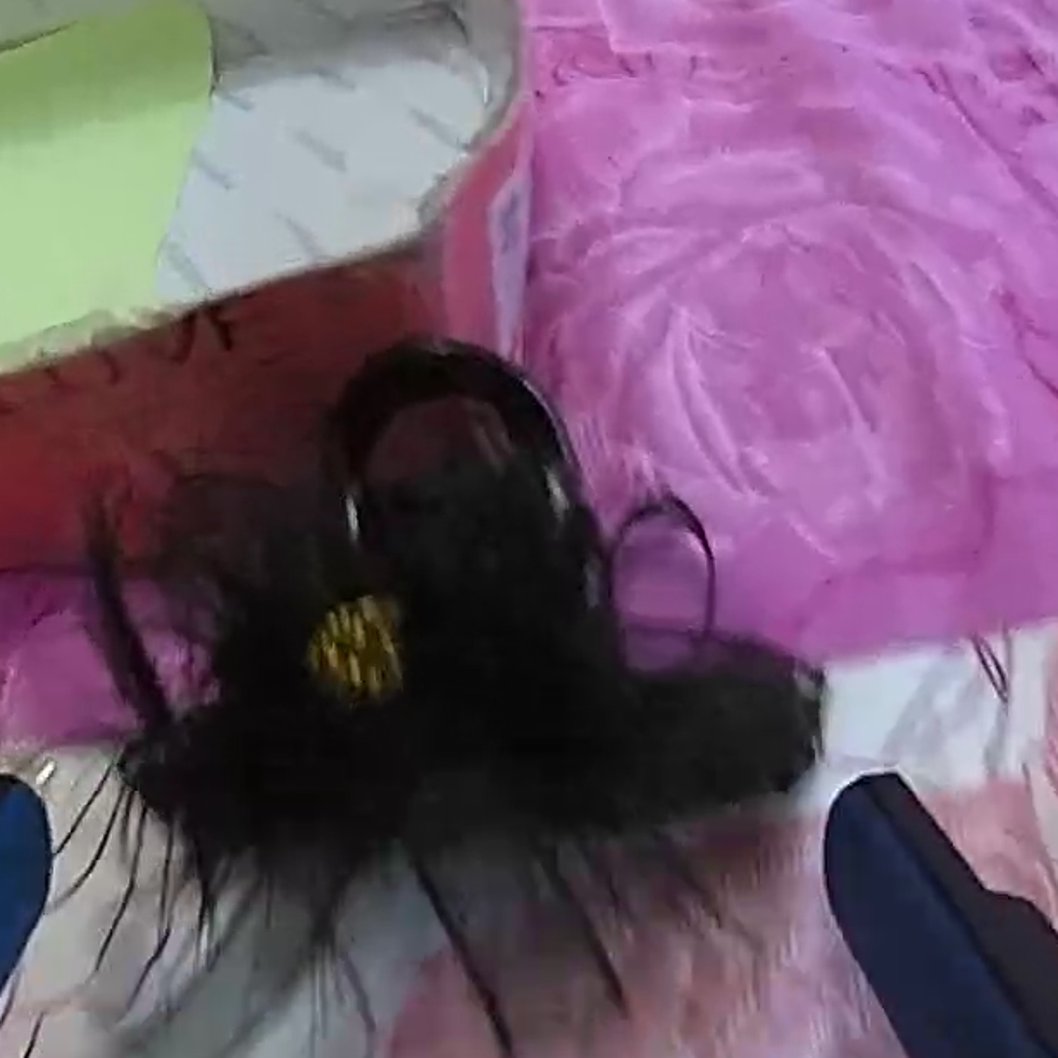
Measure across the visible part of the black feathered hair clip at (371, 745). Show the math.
Physical size ≈ 8.9 cm
Edge pixels: (190, 885), (685, 505)
Size in pixels = √((685 - 190)² + (885 - 505)²) = 624 px
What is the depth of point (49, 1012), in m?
0.128
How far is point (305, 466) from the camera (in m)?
0.151
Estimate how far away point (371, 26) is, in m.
0.256
